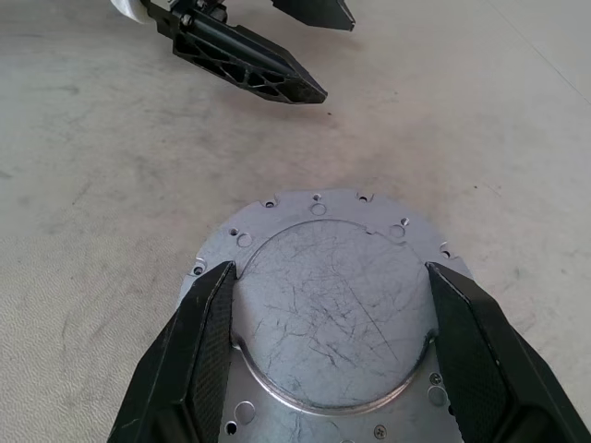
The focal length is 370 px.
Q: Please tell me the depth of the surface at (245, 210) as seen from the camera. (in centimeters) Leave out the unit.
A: 11.9
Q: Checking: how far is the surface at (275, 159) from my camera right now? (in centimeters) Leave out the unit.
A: 16.4
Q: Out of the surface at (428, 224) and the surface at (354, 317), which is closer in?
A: surface at (354, 317)
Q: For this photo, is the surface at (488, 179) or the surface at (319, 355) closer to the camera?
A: surface at (319, 355)
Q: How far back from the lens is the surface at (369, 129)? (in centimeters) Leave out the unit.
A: 17.9
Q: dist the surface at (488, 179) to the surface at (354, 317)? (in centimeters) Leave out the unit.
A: 11.2
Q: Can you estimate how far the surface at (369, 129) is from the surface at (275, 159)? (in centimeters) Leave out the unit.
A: 5.1
